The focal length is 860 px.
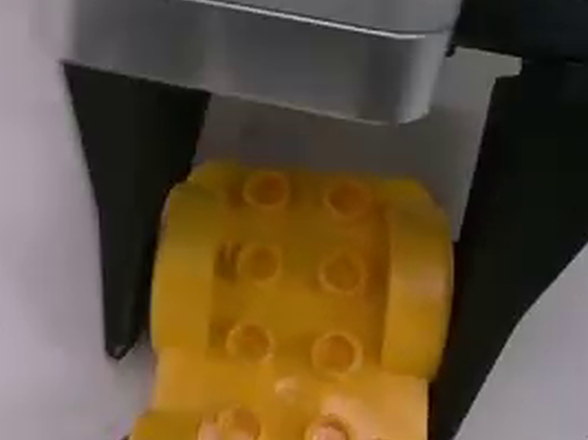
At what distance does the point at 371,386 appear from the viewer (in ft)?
0.529

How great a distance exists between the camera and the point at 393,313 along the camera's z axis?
162mm

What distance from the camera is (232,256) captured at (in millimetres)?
170

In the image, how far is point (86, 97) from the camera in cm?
14.6

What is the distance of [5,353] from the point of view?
182 mm

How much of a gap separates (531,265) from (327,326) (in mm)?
39

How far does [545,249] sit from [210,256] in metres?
0.059

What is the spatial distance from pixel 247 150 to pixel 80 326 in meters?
0.058

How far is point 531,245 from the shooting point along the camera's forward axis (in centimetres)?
14.8

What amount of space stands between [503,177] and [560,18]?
0.088ft

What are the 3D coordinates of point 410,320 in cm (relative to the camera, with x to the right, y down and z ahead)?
(2.0, 1.8, 16.1)

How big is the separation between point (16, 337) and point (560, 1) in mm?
126

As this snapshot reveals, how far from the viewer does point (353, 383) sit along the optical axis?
16.1 centimetres

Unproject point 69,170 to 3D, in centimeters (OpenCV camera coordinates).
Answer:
(-5.4, -1.2, 20.1)

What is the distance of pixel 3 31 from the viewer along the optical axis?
0.707 feet

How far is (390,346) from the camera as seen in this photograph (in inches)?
6.37

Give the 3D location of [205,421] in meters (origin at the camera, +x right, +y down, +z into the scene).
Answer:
(-0.016, 0.036, 0.155)
